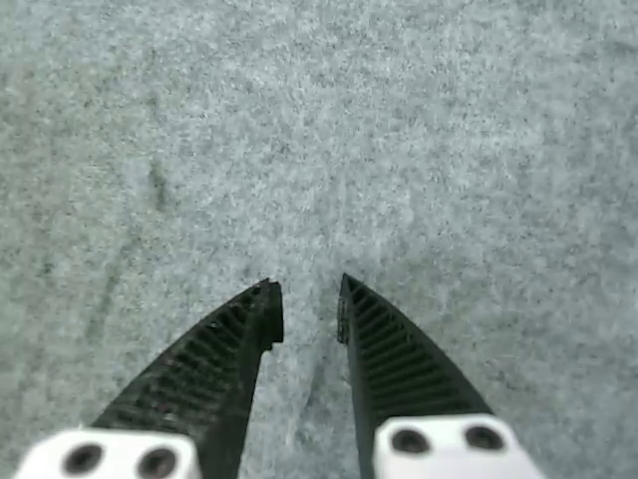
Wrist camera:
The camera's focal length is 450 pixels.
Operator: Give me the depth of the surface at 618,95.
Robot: About 15.0 centimetres from the camera.
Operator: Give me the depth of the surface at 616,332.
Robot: About 14.0 centimetres from the camera.
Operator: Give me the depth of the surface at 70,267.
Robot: About 15.5 centimetres from the camera.
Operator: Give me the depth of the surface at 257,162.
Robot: About 15.6 centimetres from the camera.
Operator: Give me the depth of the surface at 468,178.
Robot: About 15.0 centimetres from the camera.
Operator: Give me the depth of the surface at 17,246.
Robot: About 15.8 centimetres from the camera.
